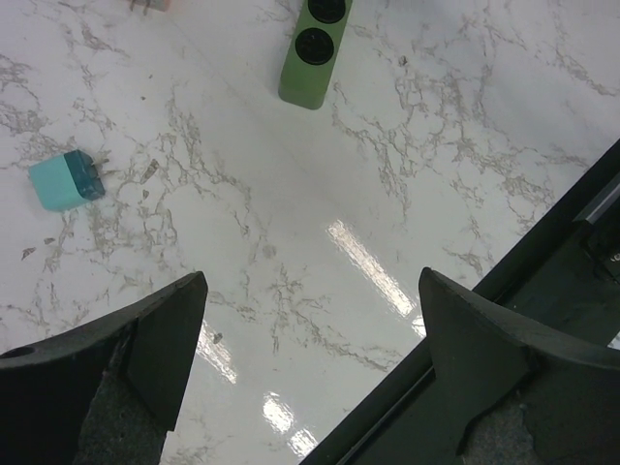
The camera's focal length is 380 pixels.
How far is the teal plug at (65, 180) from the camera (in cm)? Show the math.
True span ≈ 4.5 cm
Edge pixels: (56, 156), (76, 206)
Span in pixels = sqrt((76 - 56)^2 + (206 - 156)^2) = 54 px
Distance from the camera = focal length * true span / span in pixels = 380 * 4.5 / 54 = 31.7 cm
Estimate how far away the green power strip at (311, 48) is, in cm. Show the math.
True span ≈ 4.4 cm
Edge pixels: (291, 43), (335, 56)
Span in pixels = sqrt((335 - 291)^2 + (56 - 43)^2) = 46 px
Distance from the camera = focal length * true span / span in pixels = 380 * 4.4 / 46 = 36.3 cm
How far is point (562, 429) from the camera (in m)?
0.06
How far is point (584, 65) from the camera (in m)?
0.44
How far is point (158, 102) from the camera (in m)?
0.36
